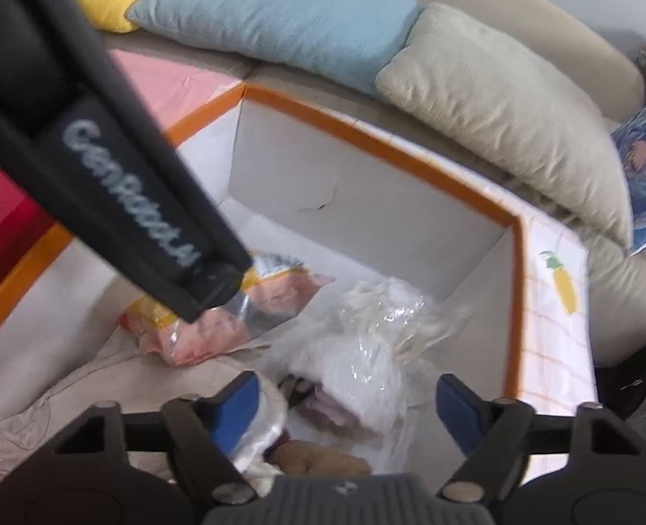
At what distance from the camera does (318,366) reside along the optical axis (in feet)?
0.670

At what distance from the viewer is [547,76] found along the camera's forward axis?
0.557 m

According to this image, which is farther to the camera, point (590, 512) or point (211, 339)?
point (211, 339)

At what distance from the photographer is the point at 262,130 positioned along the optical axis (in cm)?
26.7

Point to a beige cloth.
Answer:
(67, 405)

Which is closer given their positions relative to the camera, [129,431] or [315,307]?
[129,431]

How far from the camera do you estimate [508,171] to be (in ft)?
1.623

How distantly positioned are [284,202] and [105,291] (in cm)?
15.4

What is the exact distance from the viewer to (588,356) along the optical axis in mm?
357

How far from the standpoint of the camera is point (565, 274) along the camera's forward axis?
418 mm

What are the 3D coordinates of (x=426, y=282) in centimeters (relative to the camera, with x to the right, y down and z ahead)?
(8.3, 1.6, 31.0)

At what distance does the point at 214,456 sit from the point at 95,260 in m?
0.154

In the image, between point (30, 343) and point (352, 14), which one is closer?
point (30, 343)

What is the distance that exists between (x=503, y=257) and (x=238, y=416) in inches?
7.83

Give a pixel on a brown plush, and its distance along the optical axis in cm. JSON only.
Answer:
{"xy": [324, 464], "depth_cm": 16.8}

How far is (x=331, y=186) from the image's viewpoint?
280mm

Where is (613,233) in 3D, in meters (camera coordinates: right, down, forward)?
(0.434, -0.052, 0.470)

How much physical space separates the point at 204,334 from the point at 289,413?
81mm

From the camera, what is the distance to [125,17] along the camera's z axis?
1.547 ft
